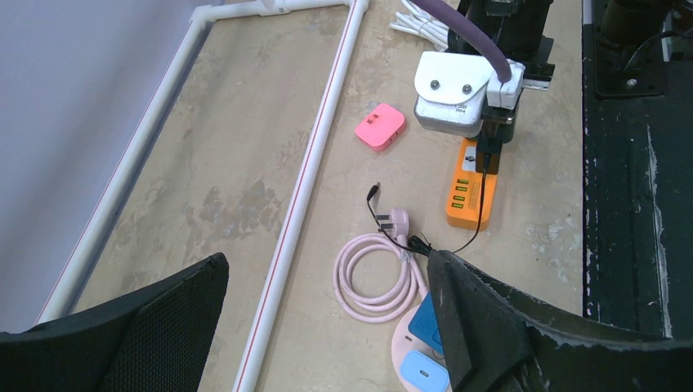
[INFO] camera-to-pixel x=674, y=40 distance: 17 inches
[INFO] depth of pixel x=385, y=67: 22 inches
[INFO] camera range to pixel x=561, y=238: 15 inches
